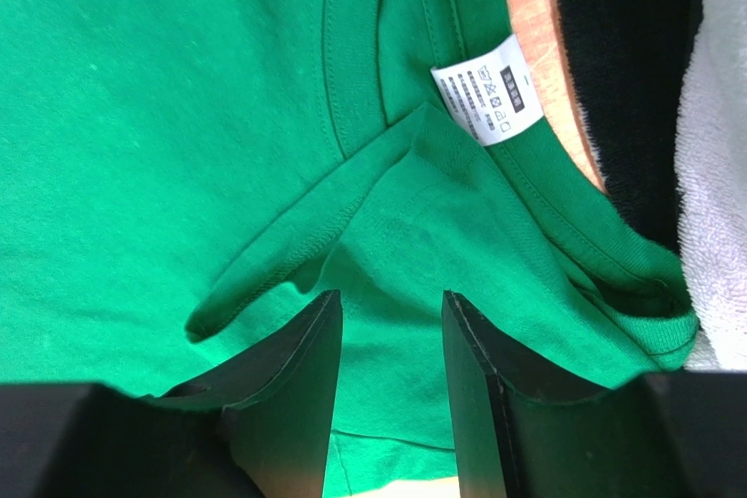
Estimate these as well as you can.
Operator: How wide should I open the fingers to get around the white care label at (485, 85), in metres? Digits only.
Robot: 0.029
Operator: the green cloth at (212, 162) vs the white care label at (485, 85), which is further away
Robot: green cloth
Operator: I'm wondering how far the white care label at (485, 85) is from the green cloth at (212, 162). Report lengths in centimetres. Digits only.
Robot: 11.0
